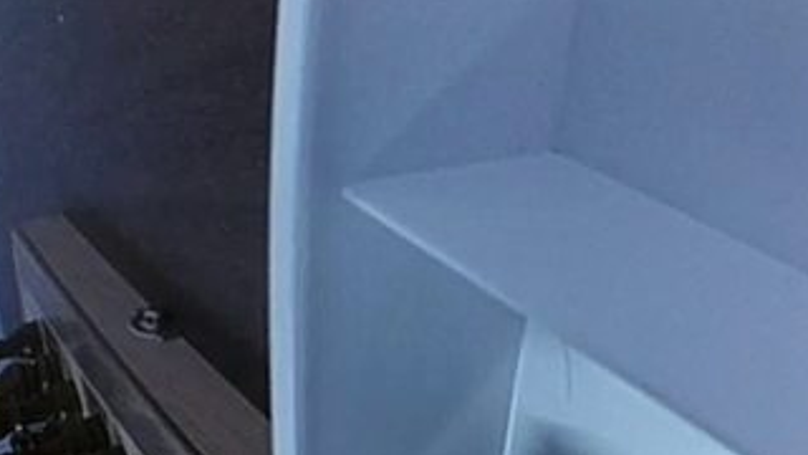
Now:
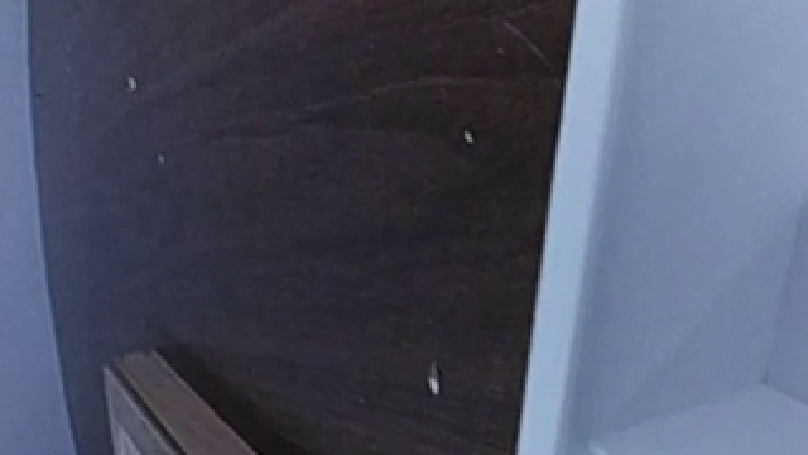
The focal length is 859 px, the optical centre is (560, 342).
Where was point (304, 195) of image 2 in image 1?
[176, 31]
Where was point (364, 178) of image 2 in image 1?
[224, 4]
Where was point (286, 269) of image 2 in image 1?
[162, 107]
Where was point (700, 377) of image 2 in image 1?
[471, 134]
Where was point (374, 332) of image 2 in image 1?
[234, 156]
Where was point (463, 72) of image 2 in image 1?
out of view
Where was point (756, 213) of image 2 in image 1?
out of view
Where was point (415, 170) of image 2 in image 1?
out of view
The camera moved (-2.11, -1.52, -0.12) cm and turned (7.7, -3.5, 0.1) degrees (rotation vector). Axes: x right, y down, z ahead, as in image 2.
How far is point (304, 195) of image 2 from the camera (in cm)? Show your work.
Match in image 1: (176, 31)
Lens distortion: too large to triangulate
Depth ≈ 21.5 cm
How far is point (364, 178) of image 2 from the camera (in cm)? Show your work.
Match in image 1: (224, 4)
Lens distortion: too large to triangulate
Depth ≈ 18.9 cm
